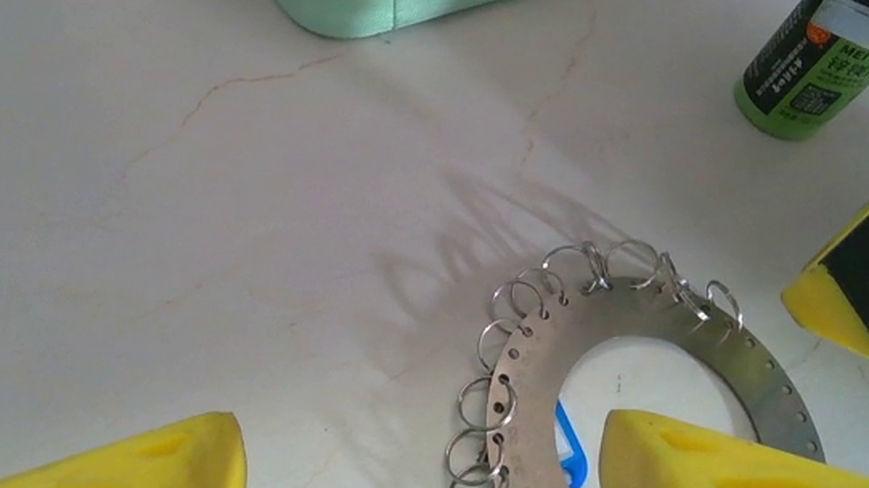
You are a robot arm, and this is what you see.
From the camera's perspective, should a hand pushing the green cylinder at (808, 73) sideways toward the gripper start on its right or left side?
right
Measured horizontally, which side edge of the photo is a longer distance from the green cylinder at (808, 73): left or right?
left
